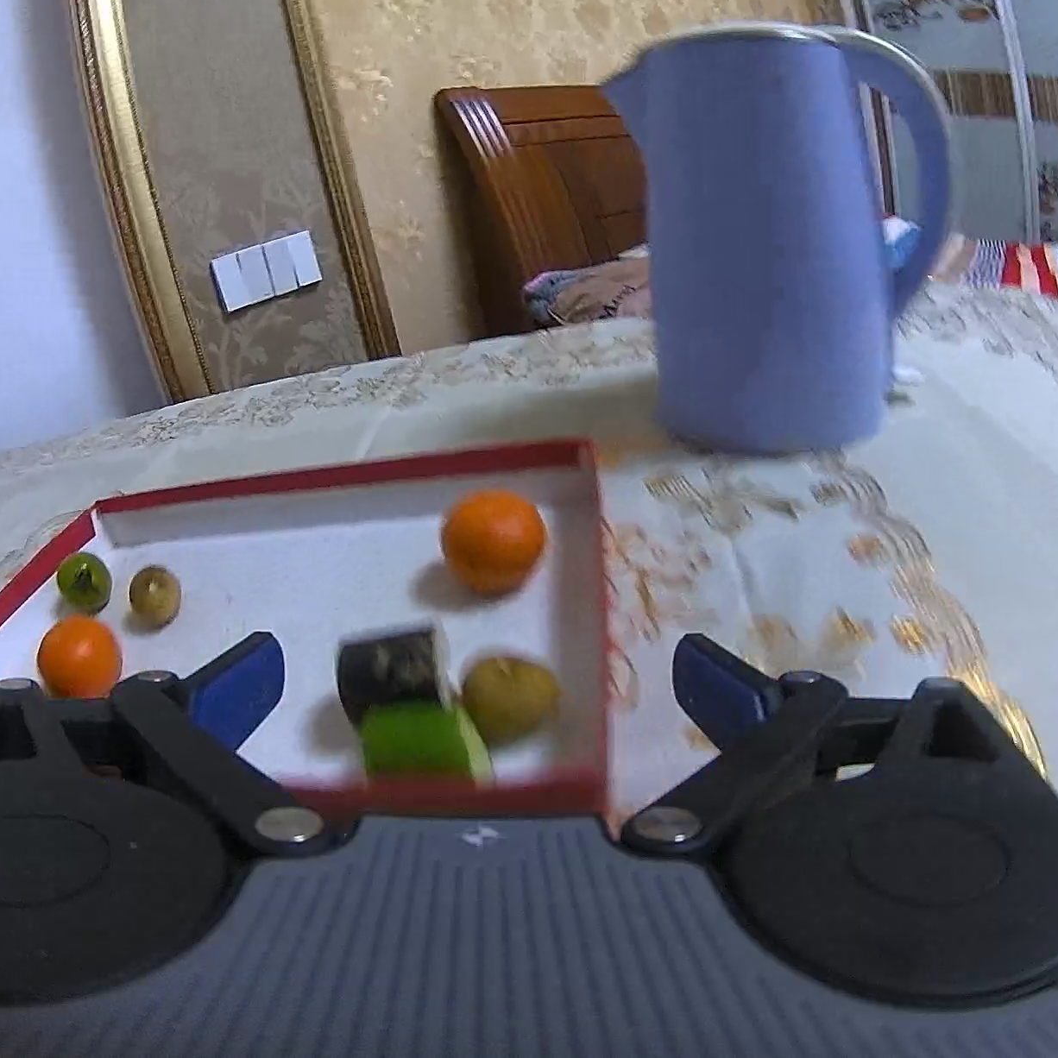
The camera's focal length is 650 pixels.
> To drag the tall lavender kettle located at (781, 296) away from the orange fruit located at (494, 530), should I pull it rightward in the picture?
yes
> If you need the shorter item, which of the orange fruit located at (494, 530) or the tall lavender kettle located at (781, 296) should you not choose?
the tall lavender kettle
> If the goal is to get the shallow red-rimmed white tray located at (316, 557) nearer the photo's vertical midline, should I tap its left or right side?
left
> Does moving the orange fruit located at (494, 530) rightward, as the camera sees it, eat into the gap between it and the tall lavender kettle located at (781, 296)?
yes
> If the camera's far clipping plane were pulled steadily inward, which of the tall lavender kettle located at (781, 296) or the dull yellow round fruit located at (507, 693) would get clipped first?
the tall lavender kettle
